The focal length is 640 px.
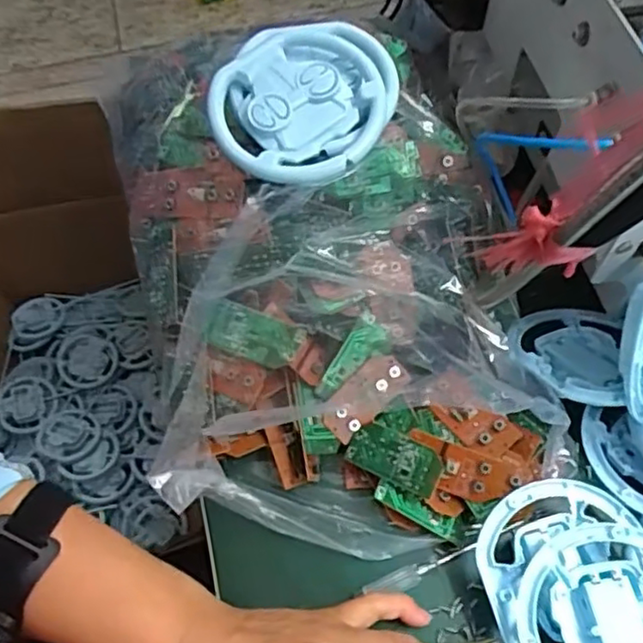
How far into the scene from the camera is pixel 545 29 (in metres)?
0.486

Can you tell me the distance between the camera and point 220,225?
15.52 inches

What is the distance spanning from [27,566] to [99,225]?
2.985 feet

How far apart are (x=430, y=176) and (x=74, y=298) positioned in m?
1.009

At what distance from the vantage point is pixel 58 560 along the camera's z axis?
1.040 ft

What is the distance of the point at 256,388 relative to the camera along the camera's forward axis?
15.48 inches

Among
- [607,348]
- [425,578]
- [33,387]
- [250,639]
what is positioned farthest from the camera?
[33,387]

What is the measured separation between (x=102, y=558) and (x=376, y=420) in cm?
17.4

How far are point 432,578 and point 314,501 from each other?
0.279 ft

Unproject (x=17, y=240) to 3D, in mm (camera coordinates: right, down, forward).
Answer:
(-519, -137, 1129)

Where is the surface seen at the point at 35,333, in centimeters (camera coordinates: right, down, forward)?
(-54.0, 2.6, 123.8)

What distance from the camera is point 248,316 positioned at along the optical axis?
38.9cm

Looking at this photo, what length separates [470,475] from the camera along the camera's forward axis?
14.91 inches

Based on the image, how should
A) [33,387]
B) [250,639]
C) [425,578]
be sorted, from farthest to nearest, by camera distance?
1. [33,387]
2. [425,578]
3. [250,639]

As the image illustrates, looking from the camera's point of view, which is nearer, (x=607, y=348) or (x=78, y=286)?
(x=607, y=348)

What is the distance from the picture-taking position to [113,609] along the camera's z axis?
1.028 feet

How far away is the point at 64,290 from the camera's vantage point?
124.6cm

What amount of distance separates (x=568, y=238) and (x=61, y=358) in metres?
1.130

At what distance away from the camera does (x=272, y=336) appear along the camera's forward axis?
1.276 feet

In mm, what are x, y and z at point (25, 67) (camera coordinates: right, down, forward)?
(-743, -634, 1679)

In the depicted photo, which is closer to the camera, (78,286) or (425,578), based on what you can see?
(425,578)

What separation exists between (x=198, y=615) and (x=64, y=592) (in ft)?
0.215

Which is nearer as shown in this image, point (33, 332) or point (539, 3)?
point (539, 3)
